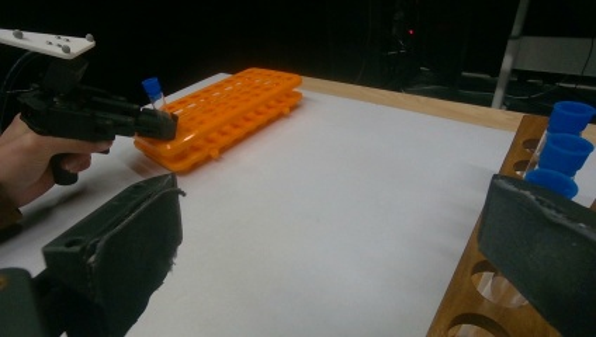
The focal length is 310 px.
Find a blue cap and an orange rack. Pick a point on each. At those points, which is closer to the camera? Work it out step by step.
Blue cap: pixel (551, 179), depth ~ 11.6 cm
Orange rack: pixel (228, 108), depth ~ 41.6 cm
Depths: 11.6 < 41.6
Closer to the camera: blue cap
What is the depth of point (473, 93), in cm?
181.1
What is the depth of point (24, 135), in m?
0.290
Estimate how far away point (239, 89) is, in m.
0.467
